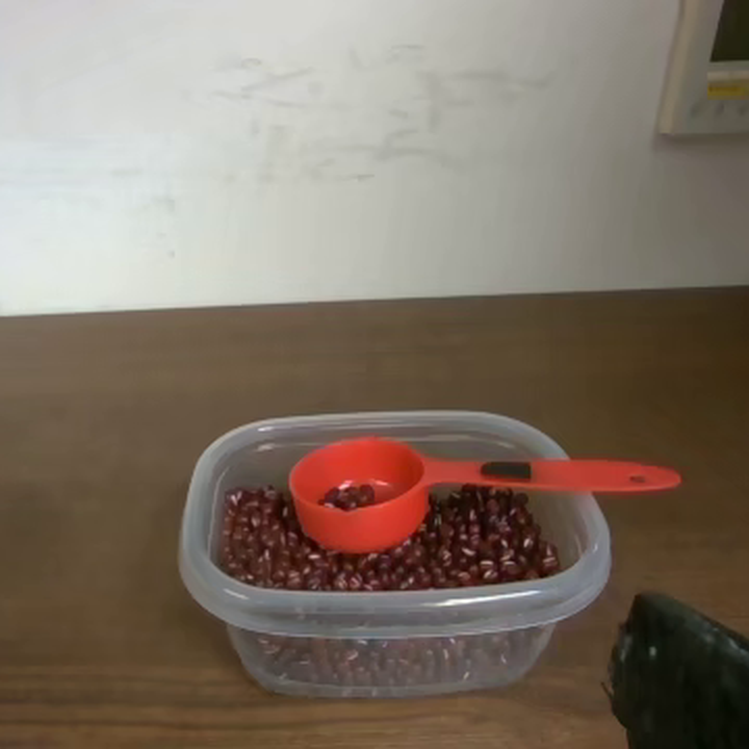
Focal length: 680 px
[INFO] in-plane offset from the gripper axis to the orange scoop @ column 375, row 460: Right: 3 cm, down: 9 cm
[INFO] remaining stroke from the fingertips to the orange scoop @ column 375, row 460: 19 cm
